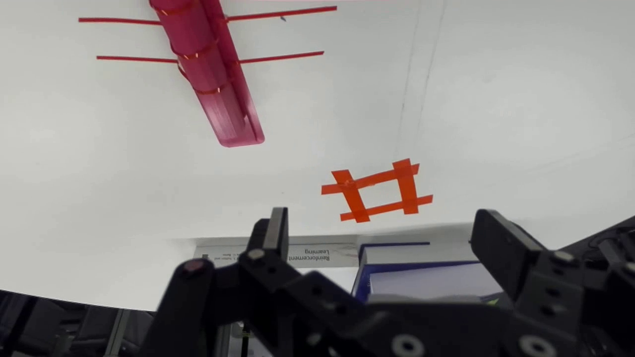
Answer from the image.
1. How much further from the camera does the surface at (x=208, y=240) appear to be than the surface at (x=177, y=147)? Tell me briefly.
The surface at (x=208, y=240) is farther by 15 cm.
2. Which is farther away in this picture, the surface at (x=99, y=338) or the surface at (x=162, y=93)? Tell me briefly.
Looks like the surface at (x=99, y=338).
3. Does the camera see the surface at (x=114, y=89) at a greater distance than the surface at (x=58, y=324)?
Nope
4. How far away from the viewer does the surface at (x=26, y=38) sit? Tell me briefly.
About 24 cm from the camera.
